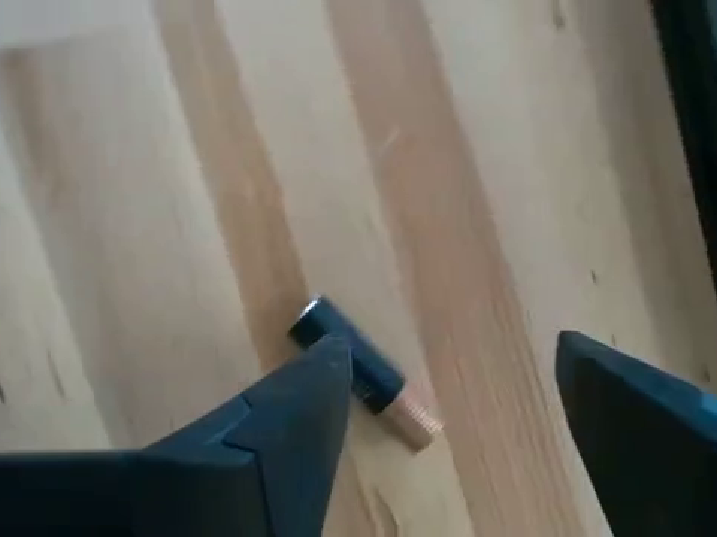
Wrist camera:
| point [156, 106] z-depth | 13.2 cm |
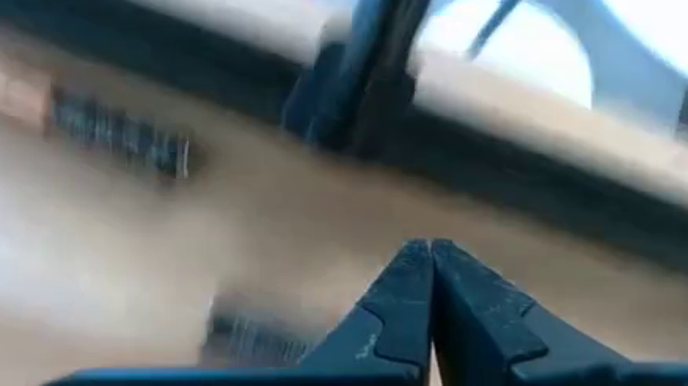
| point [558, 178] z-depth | 12.1 cm |
